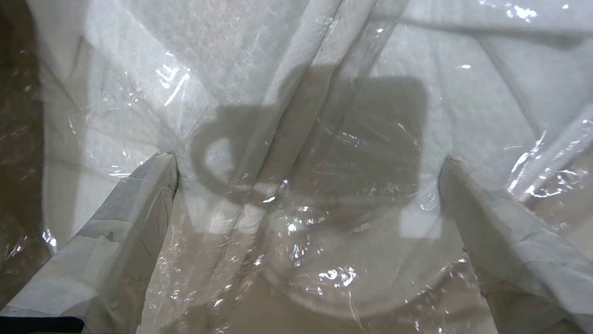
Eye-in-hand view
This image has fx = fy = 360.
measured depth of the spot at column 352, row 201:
240 millimeters.
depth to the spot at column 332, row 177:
228 millimeters.
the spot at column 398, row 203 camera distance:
244 millimeters.
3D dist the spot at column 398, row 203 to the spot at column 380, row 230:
22 millimeters.
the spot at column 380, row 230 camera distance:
246 millimeters.
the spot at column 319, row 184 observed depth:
227 millimeters.
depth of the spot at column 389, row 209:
246 millimeters.
